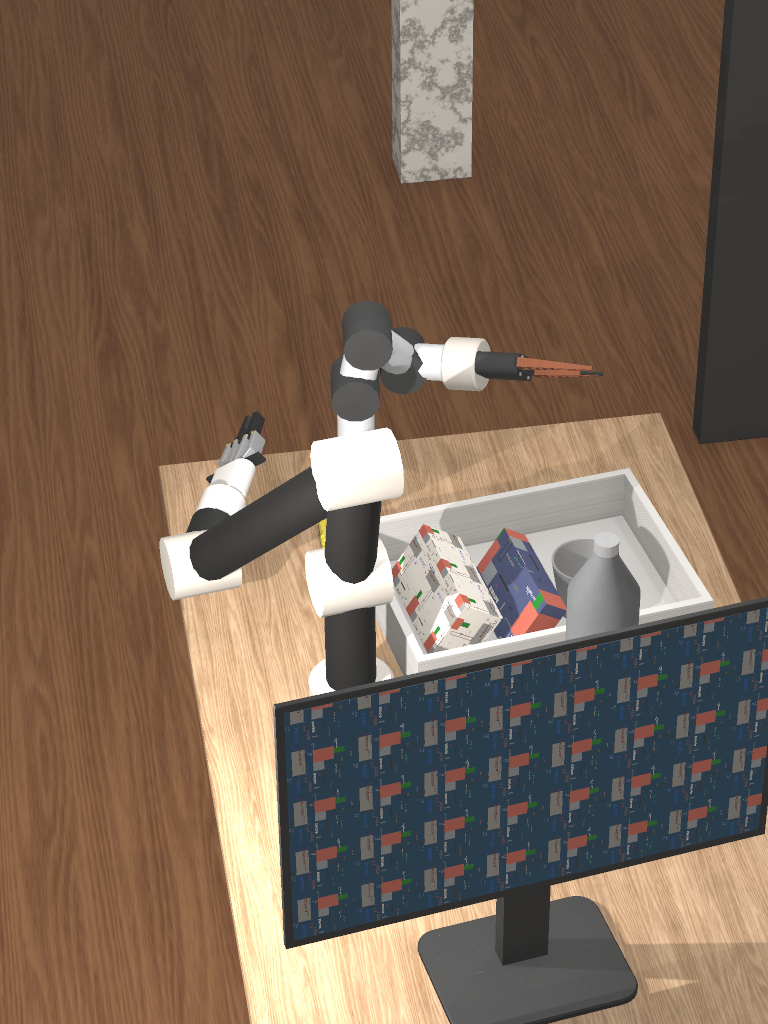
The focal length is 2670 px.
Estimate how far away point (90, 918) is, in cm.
421.0
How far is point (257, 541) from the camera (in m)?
3.31
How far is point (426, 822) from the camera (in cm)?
284.0
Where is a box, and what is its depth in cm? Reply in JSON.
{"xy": [443, 592], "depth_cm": 343.0}
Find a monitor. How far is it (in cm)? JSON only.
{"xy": [522, 800], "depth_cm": 286.6}
